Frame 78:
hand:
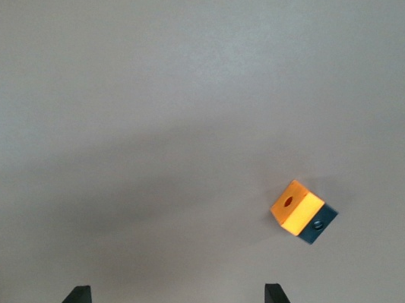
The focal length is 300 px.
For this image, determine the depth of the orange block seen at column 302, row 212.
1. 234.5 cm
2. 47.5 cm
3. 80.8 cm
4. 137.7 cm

2

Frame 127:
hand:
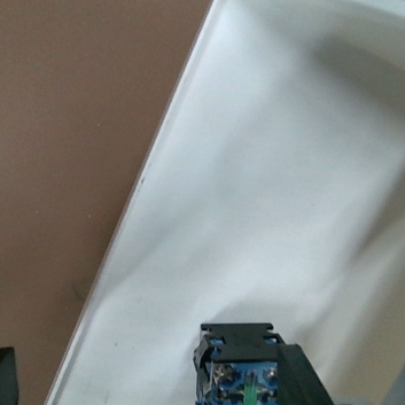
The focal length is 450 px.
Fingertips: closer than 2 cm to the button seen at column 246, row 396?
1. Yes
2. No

2

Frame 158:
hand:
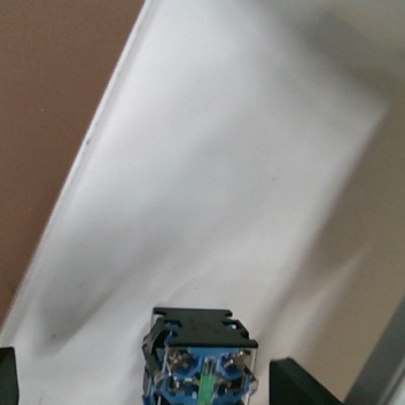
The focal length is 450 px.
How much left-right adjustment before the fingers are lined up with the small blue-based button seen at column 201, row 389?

right 1.9 cm

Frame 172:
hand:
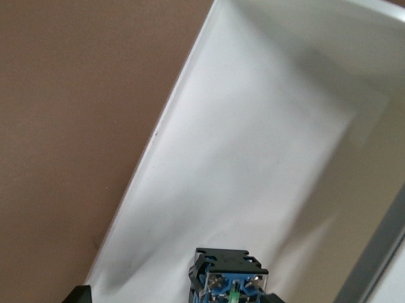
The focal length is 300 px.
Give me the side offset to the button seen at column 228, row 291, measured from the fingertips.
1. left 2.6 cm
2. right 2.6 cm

2

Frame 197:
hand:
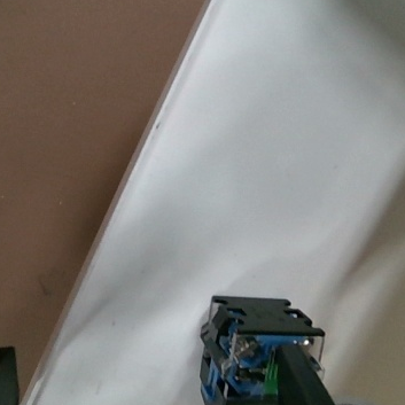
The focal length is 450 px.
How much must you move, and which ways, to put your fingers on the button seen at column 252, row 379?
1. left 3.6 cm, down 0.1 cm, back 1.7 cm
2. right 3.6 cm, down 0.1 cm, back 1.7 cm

2

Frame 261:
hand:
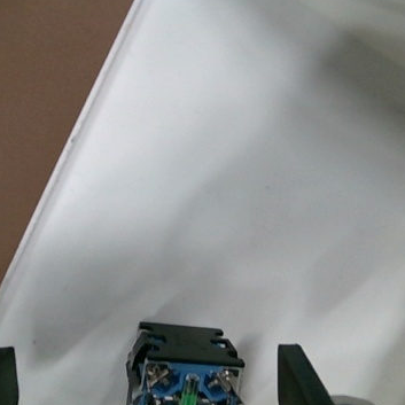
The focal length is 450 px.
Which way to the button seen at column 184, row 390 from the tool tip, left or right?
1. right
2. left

1

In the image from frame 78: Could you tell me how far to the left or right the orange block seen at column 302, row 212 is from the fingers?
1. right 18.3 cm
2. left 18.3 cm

1

